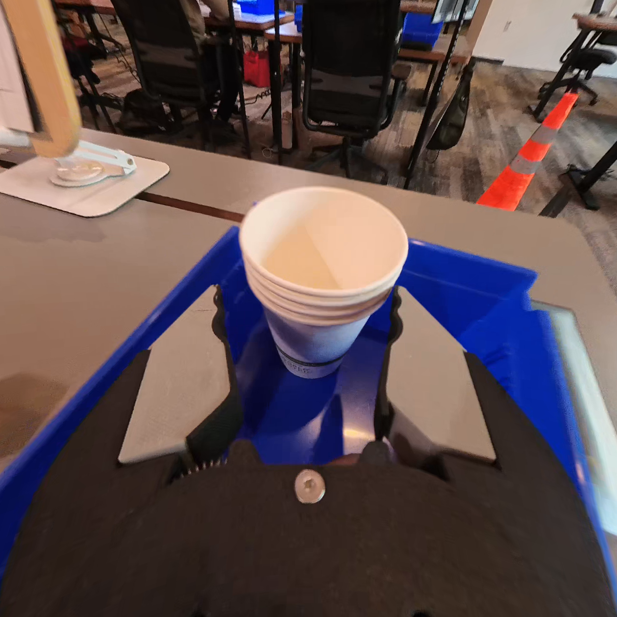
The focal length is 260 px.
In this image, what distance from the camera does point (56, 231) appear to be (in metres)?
0.336

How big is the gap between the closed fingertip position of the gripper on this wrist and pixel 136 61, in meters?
2.478

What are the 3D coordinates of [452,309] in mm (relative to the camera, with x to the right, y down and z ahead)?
(121, 1, 217)

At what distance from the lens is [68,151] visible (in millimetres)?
258

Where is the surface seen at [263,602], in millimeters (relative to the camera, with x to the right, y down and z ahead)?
(-6, 42, 37)

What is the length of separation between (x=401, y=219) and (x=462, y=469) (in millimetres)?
383

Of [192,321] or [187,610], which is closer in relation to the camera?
[187,610]

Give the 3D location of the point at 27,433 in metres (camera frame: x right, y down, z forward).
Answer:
(-0.214, 0.095, 0.197)

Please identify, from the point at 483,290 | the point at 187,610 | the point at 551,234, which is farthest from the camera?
the point at 551,234

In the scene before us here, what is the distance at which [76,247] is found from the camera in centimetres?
31.9

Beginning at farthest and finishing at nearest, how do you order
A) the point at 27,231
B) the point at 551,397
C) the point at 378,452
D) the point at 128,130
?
the point at 128,130, the point at 27,231, the point at 551,397, the point at 378,452

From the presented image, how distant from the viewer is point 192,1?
4.681 ft

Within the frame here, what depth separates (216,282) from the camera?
0.604 feet

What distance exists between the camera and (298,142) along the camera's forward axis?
86.94 inches

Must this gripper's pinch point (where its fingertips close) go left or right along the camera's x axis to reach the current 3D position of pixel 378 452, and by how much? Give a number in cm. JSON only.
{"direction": "right", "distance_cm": 1.6}

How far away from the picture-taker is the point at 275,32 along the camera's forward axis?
133.1 cm

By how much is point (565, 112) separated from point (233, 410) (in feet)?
5.566

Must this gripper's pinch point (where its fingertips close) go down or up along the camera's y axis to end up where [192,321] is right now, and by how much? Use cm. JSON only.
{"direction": "down", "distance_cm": 1.9}

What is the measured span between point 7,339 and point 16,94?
223mm

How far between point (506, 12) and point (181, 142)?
5.681 m

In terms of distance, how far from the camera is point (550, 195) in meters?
1.970

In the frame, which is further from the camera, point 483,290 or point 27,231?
point 27,231

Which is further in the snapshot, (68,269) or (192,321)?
(68,269)

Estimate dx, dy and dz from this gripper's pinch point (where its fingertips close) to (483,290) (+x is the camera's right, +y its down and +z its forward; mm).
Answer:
(132, 1, 42)

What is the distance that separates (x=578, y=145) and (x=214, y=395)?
13.251 ft

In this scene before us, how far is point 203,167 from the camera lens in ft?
1.482

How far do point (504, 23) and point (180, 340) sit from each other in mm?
6978
